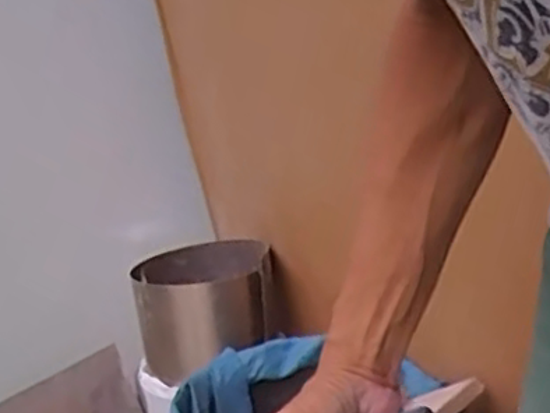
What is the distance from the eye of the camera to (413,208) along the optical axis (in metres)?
0.519

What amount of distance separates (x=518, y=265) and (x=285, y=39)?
0.685 m

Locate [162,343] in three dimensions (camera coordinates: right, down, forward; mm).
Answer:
(-201, 246, 1418)

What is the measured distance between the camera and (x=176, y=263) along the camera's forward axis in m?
1.607

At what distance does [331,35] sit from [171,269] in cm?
53.0

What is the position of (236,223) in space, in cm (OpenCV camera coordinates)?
(-8.1, 3.8, 169.3)

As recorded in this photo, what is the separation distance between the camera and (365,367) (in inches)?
20.17

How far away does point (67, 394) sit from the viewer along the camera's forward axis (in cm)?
154.8

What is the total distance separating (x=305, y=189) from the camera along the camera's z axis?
4.848 feet

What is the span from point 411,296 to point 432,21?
0.546 feet

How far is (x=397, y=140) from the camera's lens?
0.524 m

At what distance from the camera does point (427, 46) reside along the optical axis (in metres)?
0.509

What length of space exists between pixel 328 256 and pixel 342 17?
0.417 meters

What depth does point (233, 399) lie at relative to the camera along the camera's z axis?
118.4 centimetres

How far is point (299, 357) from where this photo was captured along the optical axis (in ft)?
3.975

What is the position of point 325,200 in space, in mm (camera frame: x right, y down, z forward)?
(89, -9, 1470)
